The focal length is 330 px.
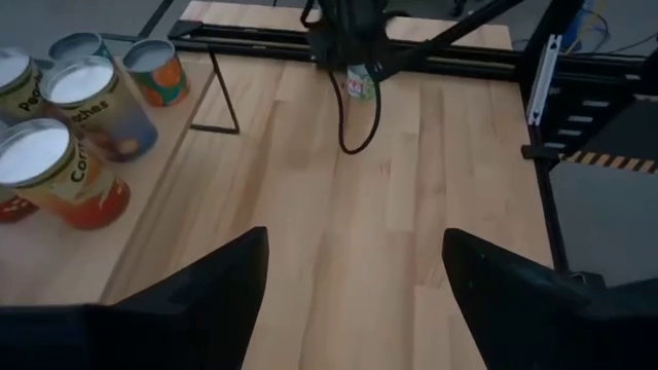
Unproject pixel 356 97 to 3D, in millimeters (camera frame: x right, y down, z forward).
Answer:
(49, -181, 660)

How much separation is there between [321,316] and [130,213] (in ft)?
0.877

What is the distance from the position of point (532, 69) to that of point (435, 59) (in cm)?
19.1

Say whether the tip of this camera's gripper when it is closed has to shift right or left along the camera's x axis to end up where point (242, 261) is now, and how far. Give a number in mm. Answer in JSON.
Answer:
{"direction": "left", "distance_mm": 32}

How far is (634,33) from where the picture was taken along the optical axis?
80.02 inches

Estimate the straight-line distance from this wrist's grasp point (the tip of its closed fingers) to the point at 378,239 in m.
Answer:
0.408

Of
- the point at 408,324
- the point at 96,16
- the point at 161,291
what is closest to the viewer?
the point at 161,291

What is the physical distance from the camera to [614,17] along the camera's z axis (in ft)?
6.962

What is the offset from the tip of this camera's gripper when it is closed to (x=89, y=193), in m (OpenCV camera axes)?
(-0.234, -0.014, 0.196)

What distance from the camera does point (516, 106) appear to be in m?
0.667

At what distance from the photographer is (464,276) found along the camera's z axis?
9.3 centimetres

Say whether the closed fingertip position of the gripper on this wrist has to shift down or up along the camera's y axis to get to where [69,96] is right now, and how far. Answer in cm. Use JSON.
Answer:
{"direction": "up", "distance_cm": 10.8}

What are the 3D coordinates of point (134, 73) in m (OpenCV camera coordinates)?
(-0.236, -0.137, 0.395)

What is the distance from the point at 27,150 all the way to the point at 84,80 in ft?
0.298

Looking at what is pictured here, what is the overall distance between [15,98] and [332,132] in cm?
42.9

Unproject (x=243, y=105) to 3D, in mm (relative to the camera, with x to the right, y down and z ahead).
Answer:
(-173, -162, 650)

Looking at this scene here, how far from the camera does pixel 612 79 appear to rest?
691mm

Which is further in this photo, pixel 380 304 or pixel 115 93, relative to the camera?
pixel 380 304

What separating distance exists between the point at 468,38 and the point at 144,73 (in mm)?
679

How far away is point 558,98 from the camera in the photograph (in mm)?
709

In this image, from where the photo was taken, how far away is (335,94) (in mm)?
670

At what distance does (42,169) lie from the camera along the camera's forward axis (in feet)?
0.885

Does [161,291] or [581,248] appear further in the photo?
[581,248]

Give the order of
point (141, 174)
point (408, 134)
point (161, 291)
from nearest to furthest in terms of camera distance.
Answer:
1. point (161, 291)
2. point (141, 174)
3. point (408, 134)

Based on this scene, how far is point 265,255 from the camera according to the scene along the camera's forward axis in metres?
0.100

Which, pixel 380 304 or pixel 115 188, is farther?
pixel 380 304

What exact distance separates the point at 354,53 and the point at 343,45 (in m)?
0.018
